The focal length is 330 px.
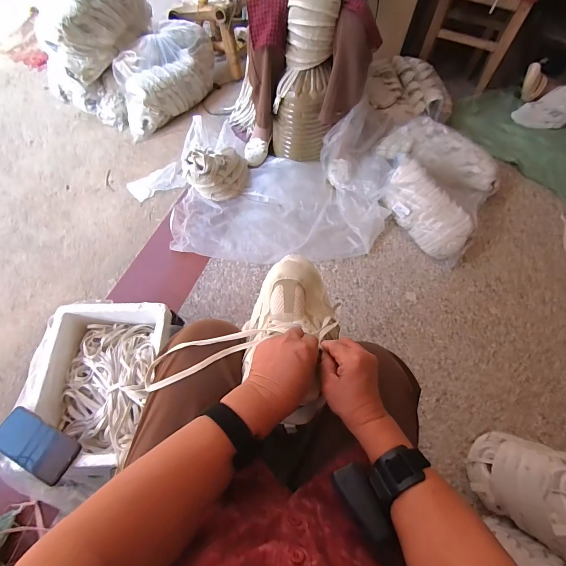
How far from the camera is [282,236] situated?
1.077m

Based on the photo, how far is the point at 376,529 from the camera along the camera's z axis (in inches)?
12.50

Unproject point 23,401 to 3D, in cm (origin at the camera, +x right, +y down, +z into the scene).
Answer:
(-55.5, 25.3, 69.6)

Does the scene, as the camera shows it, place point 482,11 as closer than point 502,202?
No

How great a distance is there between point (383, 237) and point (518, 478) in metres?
0.717

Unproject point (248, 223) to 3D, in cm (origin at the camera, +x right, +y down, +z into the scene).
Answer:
(-11.6, -20.0, 109.8)

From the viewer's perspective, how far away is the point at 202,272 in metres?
1.012

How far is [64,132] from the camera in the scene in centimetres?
136.8

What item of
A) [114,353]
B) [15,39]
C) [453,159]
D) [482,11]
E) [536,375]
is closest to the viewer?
[114,353]

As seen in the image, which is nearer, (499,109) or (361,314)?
(361,314)

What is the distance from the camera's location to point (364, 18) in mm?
834

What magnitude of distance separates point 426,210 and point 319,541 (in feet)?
3.066

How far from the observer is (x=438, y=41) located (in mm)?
1334

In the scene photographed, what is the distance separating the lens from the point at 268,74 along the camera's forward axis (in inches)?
38.07

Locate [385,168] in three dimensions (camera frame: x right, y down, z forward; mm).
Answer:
(364, -409, 1161)

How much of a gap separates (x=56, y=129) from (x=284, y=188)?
103.3cm

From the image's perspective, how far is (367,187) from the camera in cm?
112.2

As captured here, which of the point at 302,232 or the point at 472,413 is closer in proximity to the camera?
the point at 472,413

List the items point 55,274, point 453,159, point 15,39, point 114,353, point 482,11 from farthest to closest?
point 15,39 → point 482,11 → point 453,159 → point 55,274 → point 114,353

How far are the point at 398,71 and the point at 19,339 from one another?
1573mm

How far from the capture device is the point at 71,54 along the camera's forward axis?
1.134 metres

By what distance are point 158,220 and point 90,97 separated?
0.660m

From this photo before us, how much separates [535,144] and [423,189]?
0.680 metres
